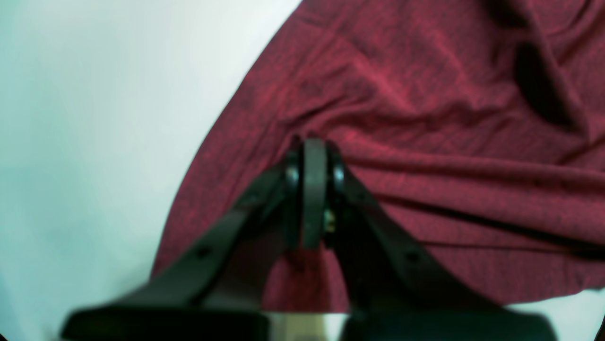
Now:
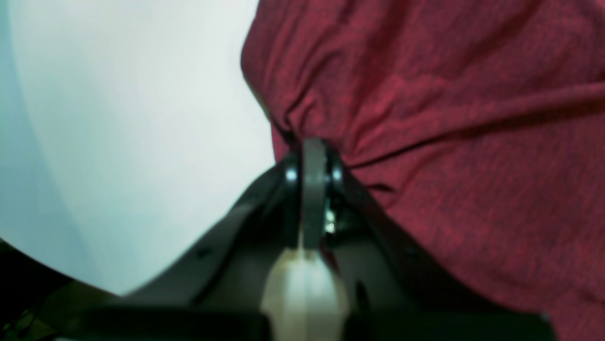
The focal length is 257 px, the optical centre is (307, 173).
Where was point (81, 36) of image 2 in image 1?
[76, 71]
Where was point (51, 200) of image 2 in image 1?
out of view
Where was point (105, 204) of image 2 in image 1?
[52, 276]
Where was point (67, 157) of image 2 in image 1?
[10, 208]
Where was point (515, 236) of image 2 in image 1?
out of view
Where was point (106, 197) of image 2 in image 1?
[55, 268]
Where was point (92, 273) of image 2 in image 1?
out of view
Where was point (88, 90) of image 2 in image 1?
[68, 137]
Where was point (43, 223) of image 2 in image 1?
out of view
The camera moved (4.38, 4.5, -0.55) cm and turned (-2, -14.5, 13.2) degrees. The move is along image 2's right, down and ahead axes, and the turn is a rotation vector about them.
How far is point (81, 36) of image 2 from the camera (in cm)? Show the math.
Match in image 1: (76, 71)
Lens distortion: small
Without the rotation = (76, 71) rotated by (2, 14.5, -13.2) degrees = (157, 119)
Shift in y = 119 − 36 = 83 px
Pixels from centre = 119 − 173 = -54 px
Depth = (focal length × move down − pixels from centre × move ahead) / shift = (257 × 4.5 − (-54) × (-0.55)) / 83 = (1156.5 − 29.7) / 83 = 1126.8 / 83 = 13.6 cm
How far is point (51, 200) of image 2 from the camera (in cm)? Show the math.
Match in image 1: out of view, so can't triangulate
Depth by eye ≈ 14.8 cm
